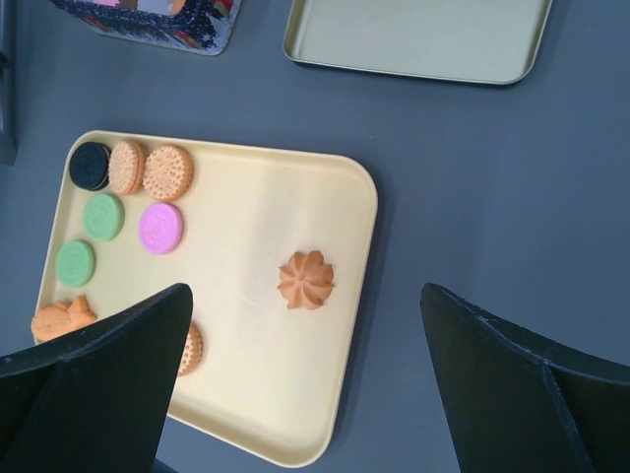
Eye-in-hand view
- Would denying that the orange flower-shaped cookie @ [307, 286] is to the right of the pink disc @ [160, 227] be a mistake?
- yes
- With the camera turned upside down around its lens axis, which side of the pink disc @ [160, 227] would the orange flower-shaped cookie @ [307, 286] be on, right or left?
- left
